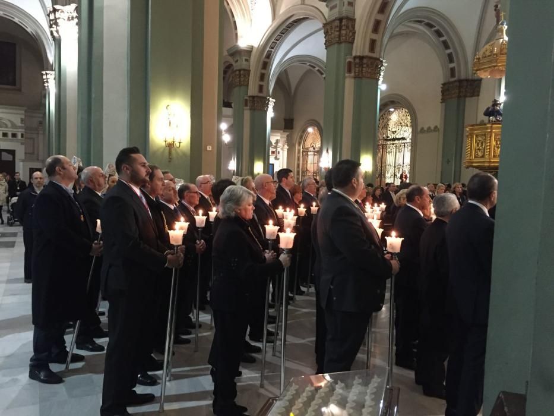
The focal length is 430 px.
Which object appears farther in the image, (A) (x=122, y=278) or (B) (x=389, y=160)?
(B) (x=389, y=160)

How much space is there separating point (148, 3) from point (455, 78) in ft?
45.7

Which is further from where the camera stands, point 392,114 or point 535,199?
point 392,114

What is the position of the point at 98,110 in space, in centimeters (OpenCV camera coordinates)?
(-308, -167, 738)

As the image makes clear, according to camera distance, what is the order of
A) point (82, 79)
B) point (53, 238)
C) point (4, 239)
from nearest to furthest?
point (53, 238) → point (82, 79) → point (4, 239)

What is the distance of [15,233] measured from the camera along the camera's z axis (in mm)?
13234

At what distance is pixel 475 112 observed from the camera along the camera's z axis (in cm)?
1670

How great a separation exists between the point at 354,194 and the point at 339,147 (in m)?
10.8

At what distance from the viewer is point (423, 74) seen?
1950 centimetres

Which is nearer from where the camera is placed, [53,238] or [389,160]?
[53,238]

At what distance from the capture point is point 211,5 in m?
7.86

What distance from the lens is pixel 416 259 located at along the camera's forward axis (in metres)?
4.08

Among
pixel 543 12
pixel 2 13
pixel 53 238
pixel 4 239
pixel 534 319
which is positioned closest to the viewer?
pixel 534 319

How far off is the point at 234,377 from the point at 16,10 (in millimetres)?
23754

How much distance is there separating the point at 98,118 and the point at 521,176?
7.34 m

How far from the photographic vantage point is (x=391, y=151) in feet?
71.8

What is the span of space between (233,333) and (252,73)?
1764cm

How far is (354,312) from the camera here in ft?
9.58

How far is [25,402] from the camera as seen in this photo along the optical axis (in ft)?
10.9

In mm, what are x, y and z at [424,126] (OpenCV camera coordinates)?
(6667, -3669, 19359)

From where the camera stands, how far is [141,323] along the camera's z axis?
3.12 m

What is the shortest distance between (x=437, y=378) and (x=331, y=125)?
10.9 m

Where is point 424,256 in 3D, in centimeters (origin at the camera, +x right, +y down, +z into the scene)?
(122, 40, 355)
